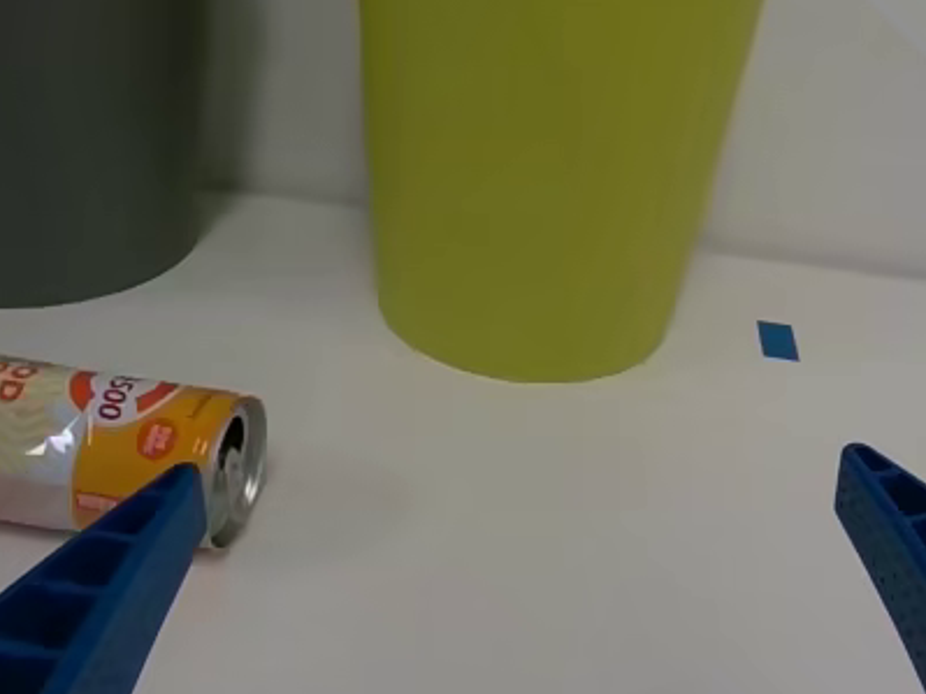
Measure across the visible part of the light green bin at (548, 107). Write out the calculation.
Actual size ≈ 16.6 cm
Edges: (364, 106), (723, 134)
Size in the image = √((723 - 364)² + (134 - 106)²) = 360 px
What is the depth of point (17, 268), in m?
0.434
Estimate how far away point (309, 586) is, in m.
0.305
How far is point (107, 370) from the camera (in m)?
0.405
